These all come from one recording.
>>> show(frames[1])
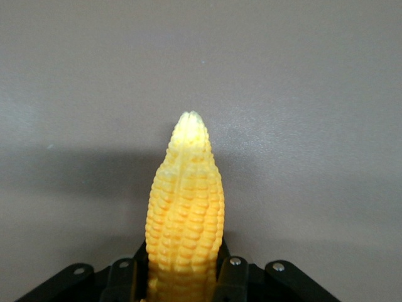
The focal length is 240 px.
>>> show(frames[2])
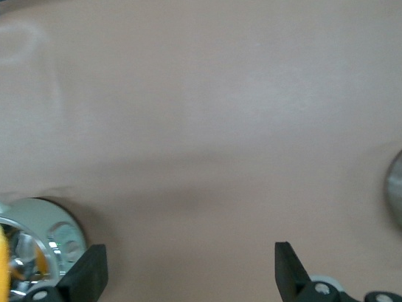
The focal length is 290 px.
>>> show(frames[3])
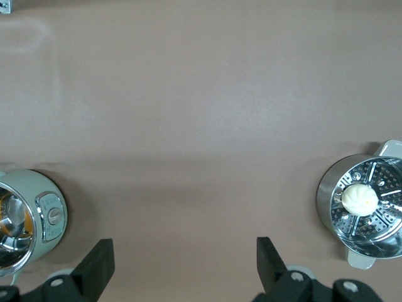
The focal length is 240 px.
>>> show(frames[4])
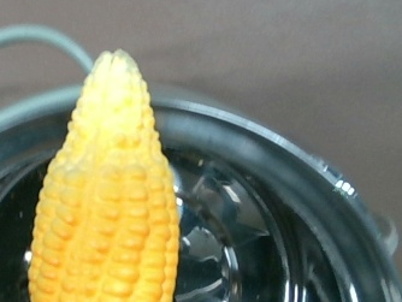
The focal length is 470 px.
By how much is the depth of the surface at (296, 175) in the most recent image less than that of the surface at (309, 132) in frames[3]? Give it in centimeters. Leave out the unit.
43.0

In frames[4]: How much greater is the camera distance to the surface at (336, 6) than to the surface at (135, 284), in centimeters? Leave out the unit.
19.7

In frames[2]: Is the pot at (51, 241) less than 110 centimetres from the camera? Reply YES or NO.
YES

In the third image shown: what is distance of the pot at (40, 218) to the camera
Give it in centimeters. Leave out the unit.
55.9

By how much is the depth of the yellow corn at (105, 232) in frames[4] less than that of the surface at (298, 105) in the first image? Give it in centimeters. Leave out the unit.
5.1

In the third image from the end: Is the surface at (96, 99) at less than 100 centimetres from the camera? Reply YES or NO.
YES

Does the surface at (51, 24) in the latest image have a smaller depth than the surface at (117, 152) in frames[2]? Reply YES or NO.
YES

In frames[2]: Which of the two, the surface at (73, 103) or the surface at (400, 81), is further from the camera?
surface at (73, 103)

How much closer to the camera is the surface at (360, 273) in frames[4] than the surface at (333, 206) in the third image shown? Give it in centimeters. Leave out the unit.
41.7

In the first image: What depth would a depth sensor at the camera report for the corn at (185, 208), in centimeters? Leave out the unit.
12.0

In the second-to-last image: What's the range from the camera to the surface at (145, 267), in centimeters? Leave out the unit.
67.7

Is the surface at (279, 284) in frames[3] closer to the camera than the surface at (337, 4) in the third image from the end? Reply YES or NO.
YES

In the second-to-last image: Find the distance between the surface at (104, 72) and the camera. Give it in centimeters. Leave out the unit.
63.6

